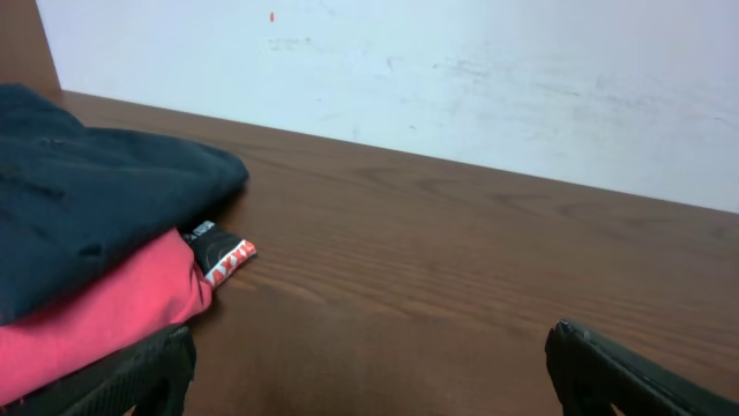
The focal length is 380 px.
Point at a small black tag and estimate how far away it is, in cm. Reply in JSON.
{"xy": [222, 251], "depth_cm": 32.1}
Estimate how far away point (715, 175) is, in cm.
58.9
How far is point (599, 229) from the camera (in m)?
0.502
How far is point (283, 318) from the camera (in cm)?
29.9
